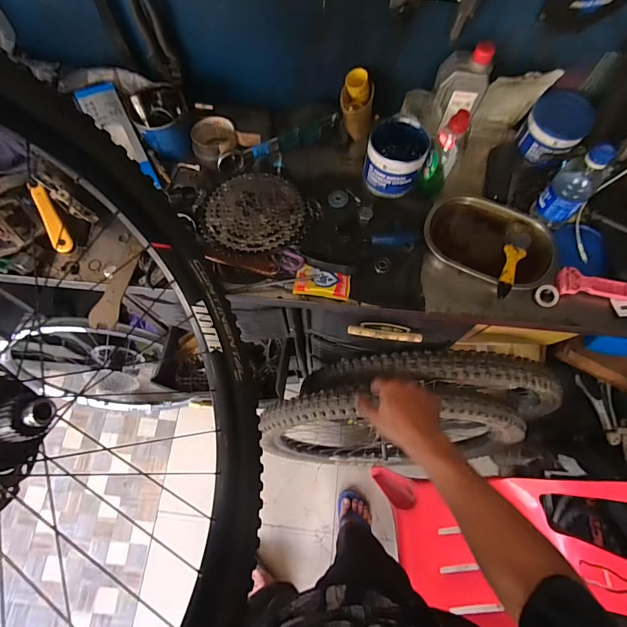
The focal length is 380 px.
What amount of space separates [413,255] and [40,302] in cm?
86.9

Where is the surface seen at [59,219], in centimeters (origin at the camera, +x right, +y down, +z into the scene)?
(-44.2, -16.4, 66.5)

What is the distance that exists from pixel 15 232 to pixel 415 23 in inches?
29.65

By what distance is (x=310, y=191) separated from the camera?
0.71m

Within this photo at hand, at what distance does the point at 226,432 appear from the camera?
558 mm

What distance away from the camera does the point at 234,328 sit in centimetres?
61.5

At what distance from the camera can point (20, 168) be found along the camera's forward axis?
0.67m

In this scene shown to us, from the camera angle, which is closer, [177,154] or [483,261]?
[483,261]

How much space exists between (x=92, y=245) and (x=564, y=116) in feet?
2.86

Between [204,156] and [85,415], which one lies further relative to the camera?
[85,415]

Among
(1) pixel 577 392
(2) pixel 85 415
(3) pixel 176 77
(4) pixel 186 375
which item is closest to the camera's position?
(3) pixel 176 77

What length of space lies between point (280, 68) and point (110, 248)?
0.45 m

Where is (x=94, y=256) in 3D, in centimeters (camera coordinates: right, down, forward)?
(-39.0, -10.1, 68.2)

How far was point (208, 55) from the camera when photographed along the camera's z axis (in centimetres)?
68.6

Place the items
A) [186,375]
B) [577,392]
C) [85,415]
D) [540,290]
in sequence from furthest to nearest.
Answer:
[85,415]
[577,392]
[186,375]
[540,290]

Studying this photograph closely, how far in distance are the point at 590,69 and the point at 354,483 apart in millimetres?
1241

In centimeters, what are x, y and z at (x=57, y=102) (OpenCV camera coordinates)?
(-28.2, -23.2, 42.0)

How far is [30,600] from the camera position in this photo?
1.23 meters

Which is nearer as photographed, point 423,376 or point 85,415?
point 423,376

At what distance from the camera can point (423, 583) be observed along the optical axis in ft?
2.88

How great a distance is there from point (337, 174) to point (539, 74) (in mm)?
358

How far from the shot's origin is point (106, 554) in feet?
4.14

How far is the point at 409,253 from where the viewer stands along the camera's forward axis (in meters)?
0.66
